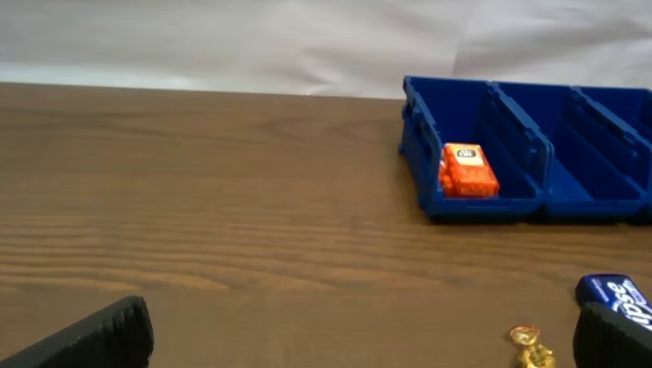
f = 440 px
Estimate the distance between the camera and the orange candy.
391mm
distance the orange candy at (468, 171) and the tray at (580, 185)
157mm
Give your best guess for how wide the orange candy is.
47mm
